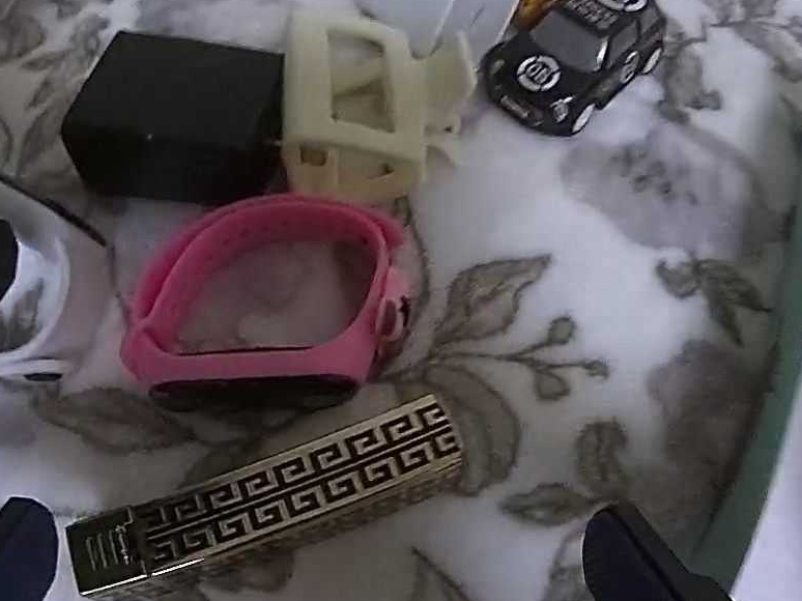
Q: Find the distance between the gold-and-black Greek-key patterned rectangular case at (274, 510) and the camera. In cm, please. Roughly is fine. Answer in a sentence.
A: Seen from the camera, the gold-and-black Greek-key patterned rectangular case at (274, 510) lies at a depth of 11 cm.
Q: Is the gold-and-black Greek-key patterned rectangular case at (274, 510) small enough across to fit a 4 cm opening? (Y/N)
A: Y.
